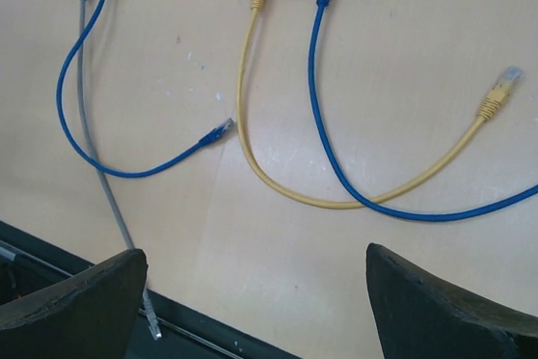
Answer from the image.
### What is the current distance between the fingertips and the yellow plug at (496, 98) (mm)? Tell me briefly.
approx 266 millimetres

